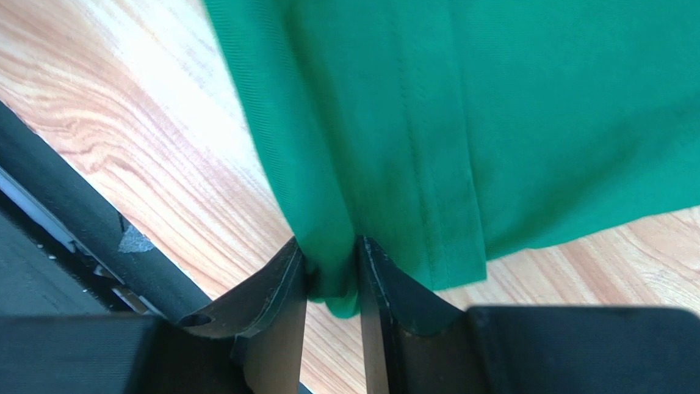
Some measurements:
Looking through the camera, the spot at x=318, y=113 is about 14 cm away.
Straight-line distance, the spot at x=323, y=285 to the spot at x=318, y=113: 6 cm.
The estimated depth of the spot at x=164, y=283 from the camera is 19 cm.
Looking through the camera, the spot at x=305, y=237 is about 14 cm away.
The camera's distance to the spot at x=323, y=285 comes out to 15 cm.
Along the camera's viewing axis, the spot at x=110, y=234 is 18 cm out.
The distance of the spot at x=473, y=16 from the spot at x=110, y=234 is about 18 cm.
